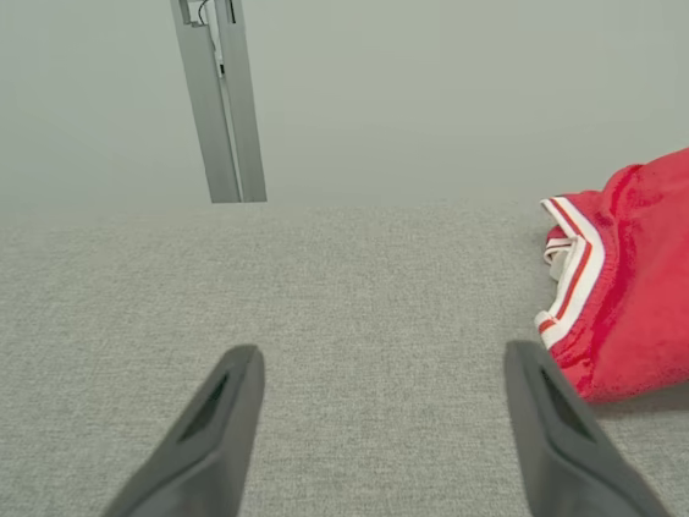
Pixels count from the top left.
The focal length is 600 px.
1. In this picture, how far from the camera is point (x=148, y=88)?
76.1 cm
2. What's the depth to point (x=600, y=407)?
25.5 cm
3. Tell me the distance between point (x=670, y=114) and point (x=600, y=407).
61.0 cm
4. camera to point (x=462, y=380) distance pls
27.5 cm
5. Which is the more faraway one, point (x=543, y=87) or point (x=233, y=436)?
Point (x=543, y=87)
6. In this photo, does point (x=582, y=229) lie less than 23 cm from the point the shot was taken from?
No
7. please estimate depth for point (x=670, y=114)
73.8 cm
